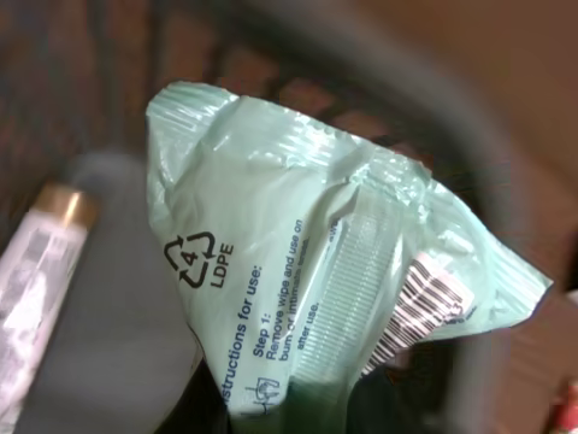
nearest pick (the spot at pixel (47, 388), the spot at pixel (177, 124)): the spot at pixel (177, 124)
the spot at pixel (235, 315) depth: 6.7 centimetres
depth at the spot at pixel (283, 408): 6.6 centimetres
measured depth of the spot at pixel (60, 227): 29.2 centimetres
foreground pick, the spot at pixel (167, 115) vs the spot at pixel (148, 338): the spot at pixel (167, 115)
